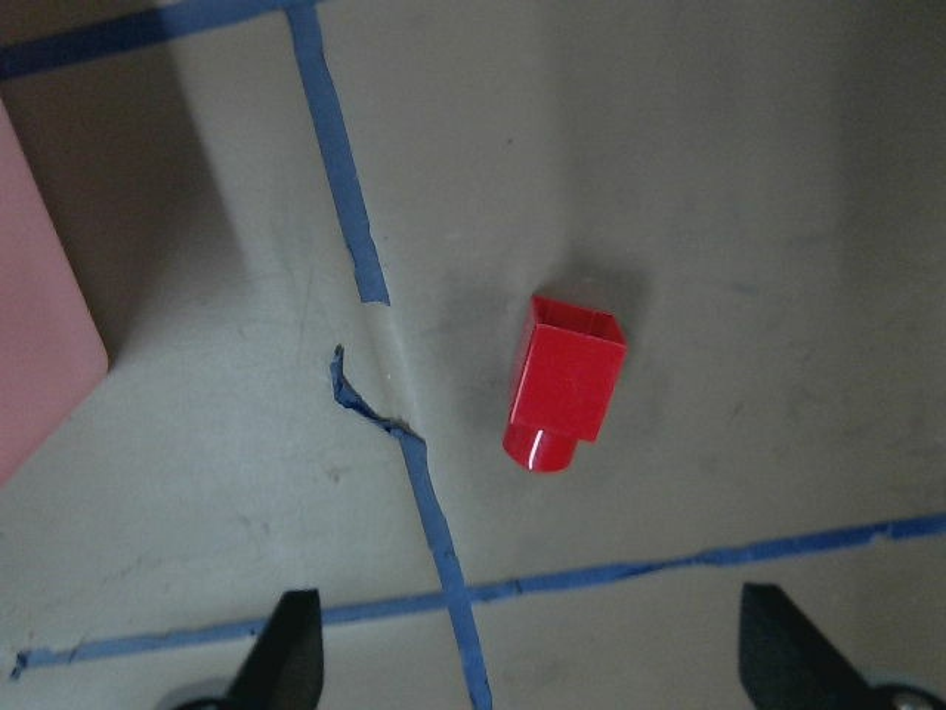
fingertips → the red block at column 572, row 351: 0.087 m
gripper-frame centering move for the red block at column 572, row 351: 0.019 m to the right; 0.052 m up
